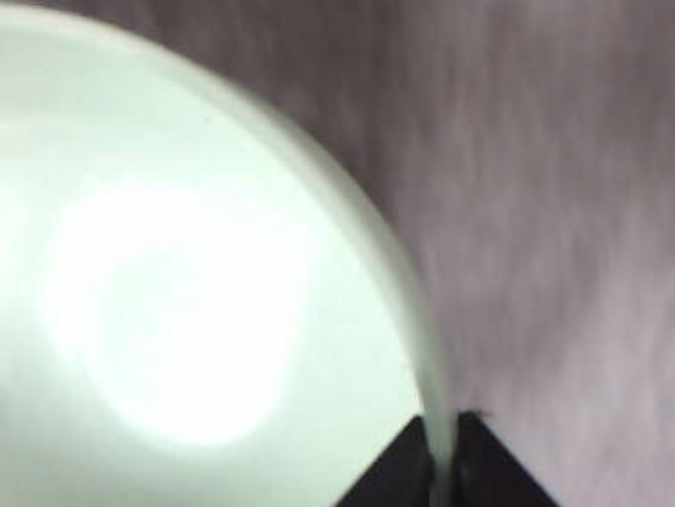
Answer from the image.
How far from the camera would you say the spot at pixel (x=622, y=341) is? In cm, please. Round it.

16 cm

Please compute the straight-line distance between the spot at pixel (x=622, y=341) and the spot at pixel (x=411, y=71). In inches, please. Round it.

3 in

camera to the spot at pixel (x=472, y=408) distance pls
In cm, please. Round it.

17 cm

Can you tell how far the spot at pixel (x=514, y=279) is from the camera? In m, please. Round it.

0.16 m

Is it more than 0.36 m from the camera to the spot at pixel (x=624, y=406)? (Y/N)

N

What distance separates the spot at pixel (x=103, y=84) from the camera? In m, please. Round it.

0.14 m

